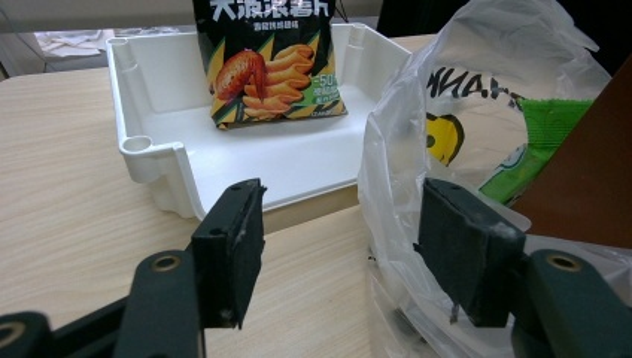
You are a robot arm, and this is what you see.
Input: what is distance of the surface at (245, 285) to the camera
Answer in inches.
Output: 3.1 in.
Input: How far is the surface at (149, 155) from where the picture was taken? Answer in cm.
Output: 19.1 cm.
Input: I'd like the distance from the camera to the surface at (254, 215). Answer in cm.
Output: 8.5 cm.
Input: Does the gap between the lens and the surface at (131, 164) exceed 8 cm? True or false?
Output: True.
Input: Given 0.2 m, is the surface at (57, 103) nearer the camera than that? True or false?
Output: False.
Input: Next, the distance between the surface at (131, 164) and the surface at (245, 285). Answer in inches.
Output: 5.9 in.
